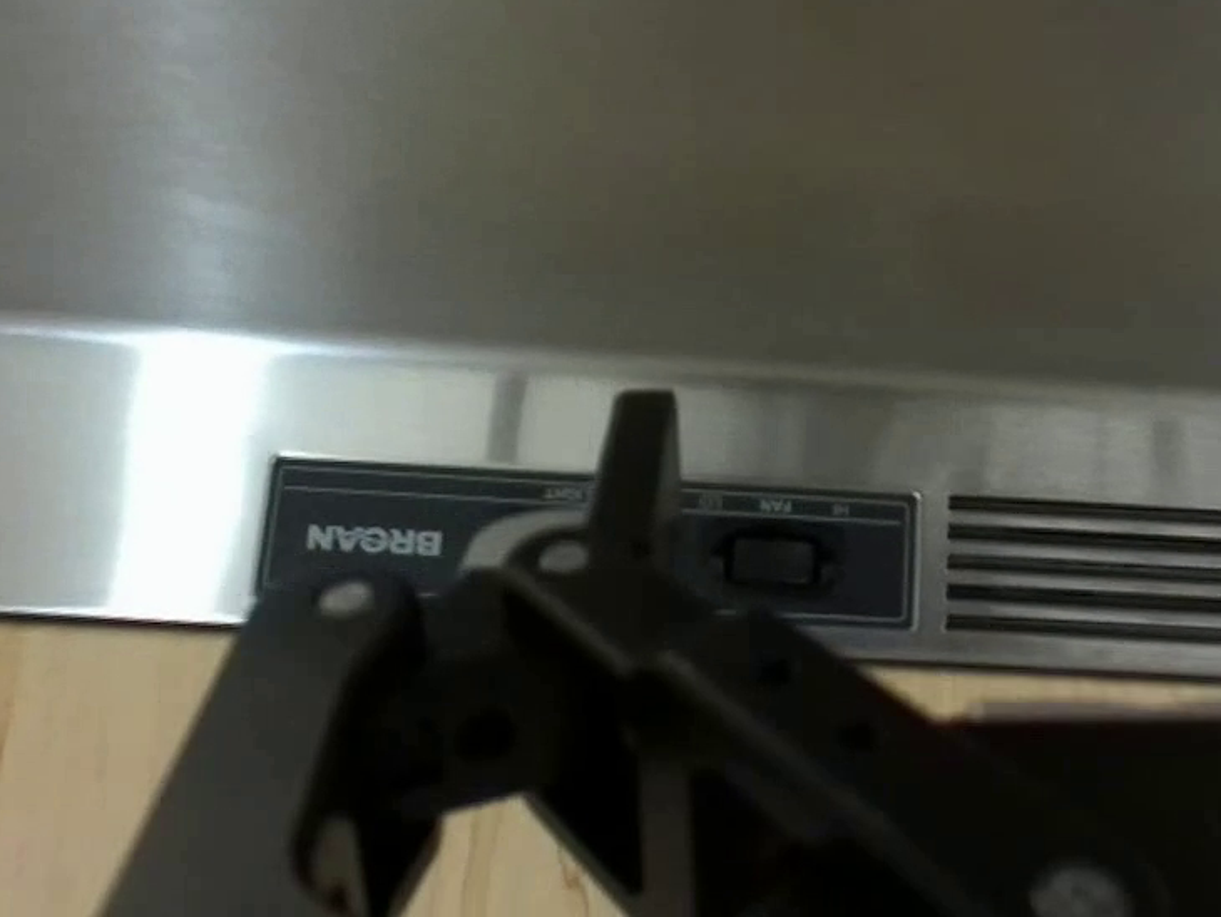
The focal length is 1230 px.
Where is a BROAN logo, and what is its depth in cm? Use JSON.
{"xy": [333, 537], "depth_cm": 27.1}
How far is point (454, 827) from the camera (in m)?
0.262
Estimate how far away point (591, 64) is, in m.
0.202
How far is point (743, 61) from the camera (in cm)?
20.1
